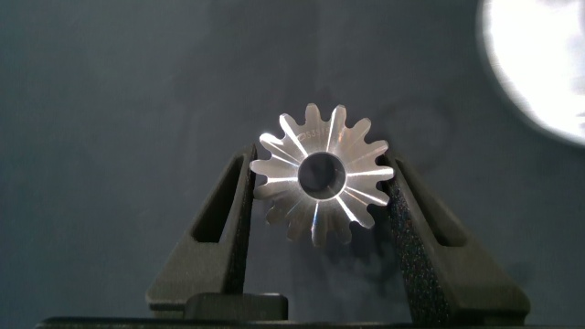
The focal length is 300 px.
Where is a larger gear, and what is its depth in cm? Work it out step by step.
Location: (332, 154)
Opposite edges: (315, 105), (328, 230)
Span in pixels = √((328 - 315)² + (230 - 105)²) = 126 px
Physical span ≈ 4.3 cm
Depth = focal length · physical span / span in pixels = 300 · 4.3 / 126 = 10.2 cm
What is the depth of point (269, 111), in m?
0.17
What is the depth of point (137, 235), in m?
0.18
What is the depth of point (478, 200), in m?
0.17
